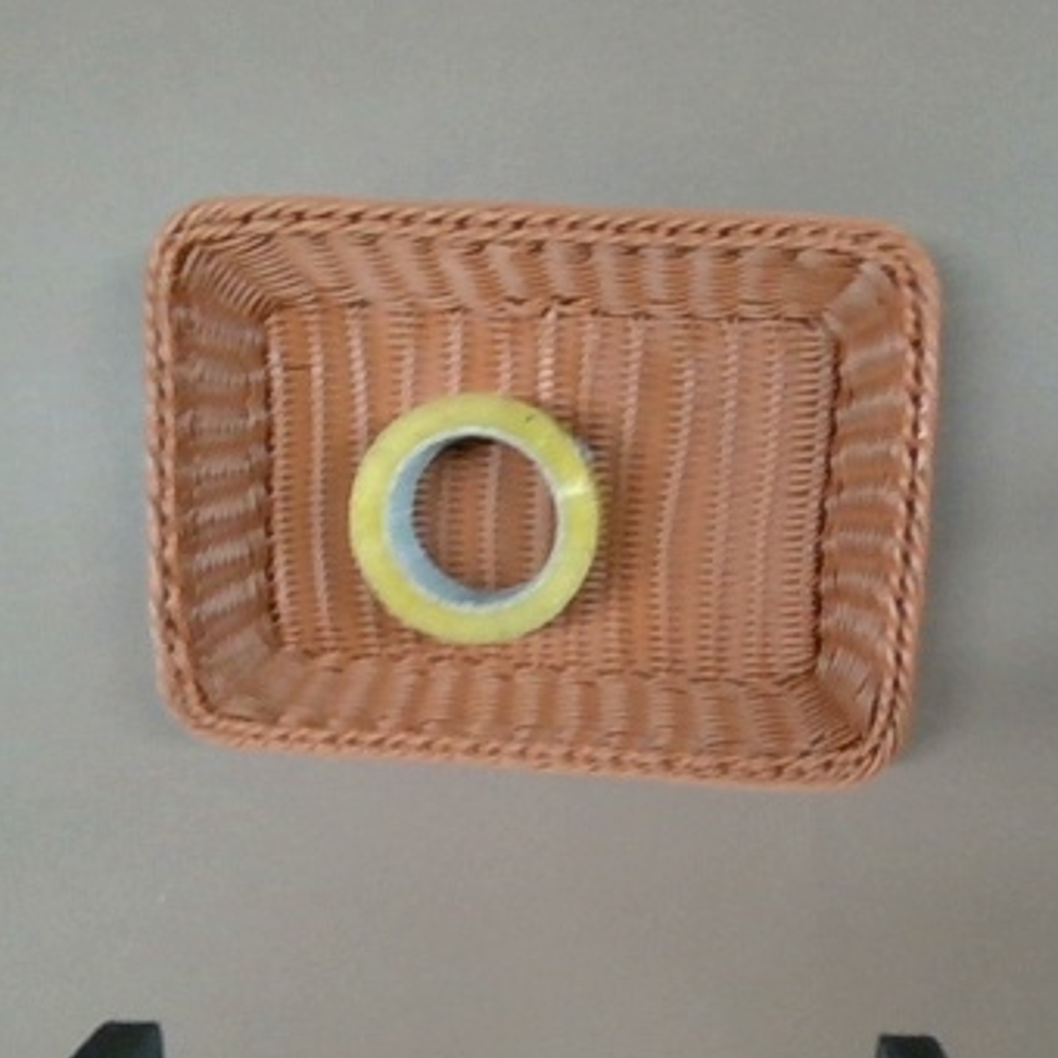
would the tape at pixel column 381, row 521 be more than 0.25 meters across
no
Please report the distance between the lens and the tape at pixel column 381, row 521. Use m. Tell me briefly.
About 0.551 meters.
